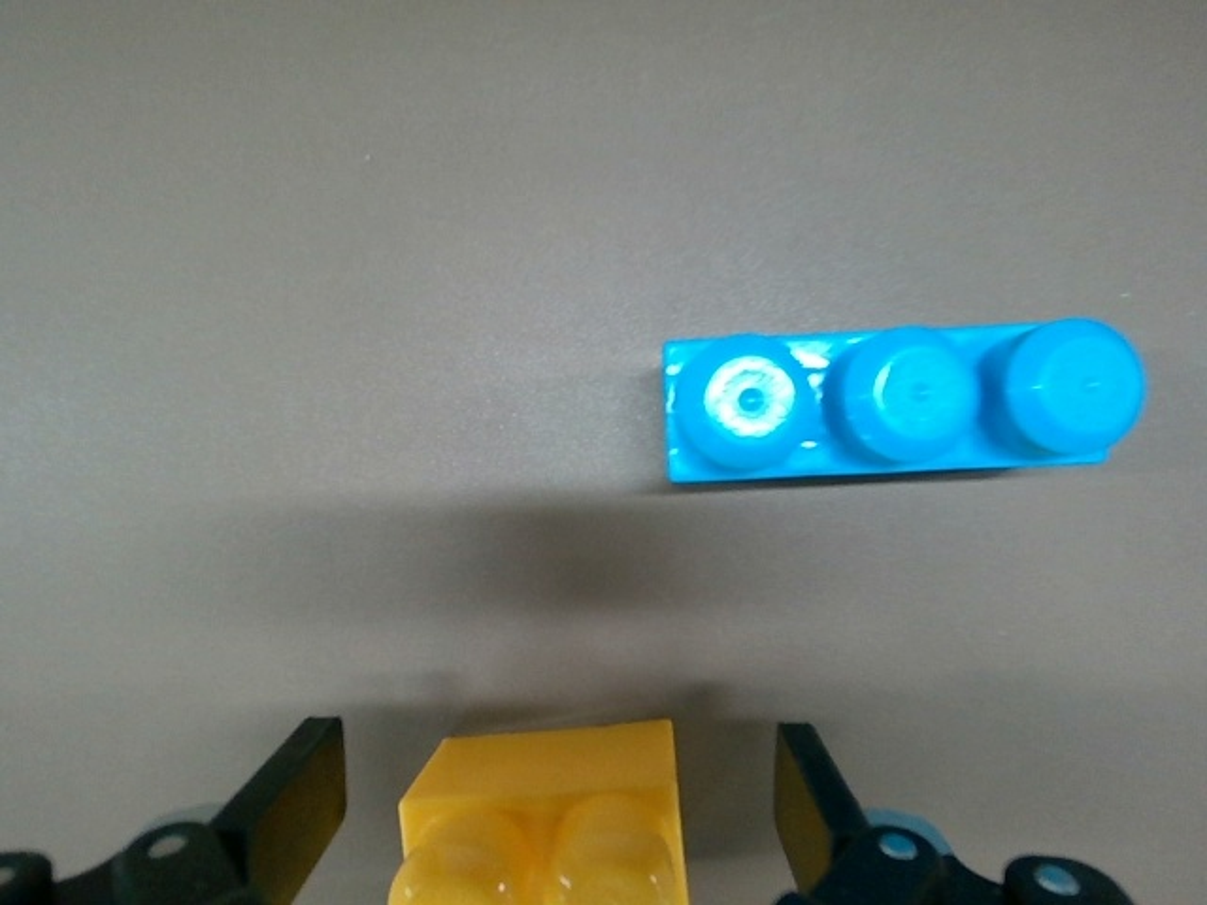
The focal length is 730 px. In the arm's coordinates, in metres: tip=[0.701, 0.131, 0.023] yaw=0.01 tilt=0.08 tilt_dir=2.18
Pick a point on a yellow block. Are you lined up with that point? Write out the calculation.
Yellow block: pixel (545, 817)
Going straight down, the gripper lands at: (578, 682)
Gap right in the picture ≈ -0.005 m
Gap up in the picture ≈ -0.022 m
Picture right, in the arm's axes = (cos(yaw), sin(yaw)) = (cos(0.01), sin(0.01)) = (1.000, 0.010)
Picture up, in the arm's axes = (-sin(yaw), cos(yaw)) = (-0.010, 1.000)
Move = gap right × picture right + gap up × picture up = -0.005 × (1.000, 0.010) + (-0.022) × (-0.010, 1.000) = (-0.005, -0.022) m
Goal = tip + move = (0.701, 0.131) + (-0.005, -0.022) = (0.696, 0.109) m
Distance to move = √((-0.005)² + (-0.022)²) = 0.023 m
Lined up (within 0.02 m)? 0.023 ≥ 0.02, so no
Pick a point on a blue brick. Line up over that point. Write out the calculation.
Blue brick: pixel (902, 402)
Going straight down, the gripper lands at: (578, 682)
Gap right in the picture ≈ 0.070 m
Gap up in the picture ≈ 0.073 m
Picture right, in the arm's axes = (cos(yaw), sin(yaw)) = (cos(0.01), sin(0.01)) = (1.000, 0.010)
Picture up, in the arm's axes = (-sin(yaw), cos(yaw)) = (-0.010, 1.000)
Move = gap right × picture right + gap up × picture up = 0.070 × (1.000, 0.010) + 0.073 × (-0.010, 1.000) = (0.069, 0.074) m
Goal = tip + move = (0.701, 0.131) + (0.069, 0.074) = (0.770, 0.205) m
Distance to move = √(0.069² + 0.074²) = 0.101 m
Already lined up (within 0.02 m)? 0.101 ≥ 0.02, so no
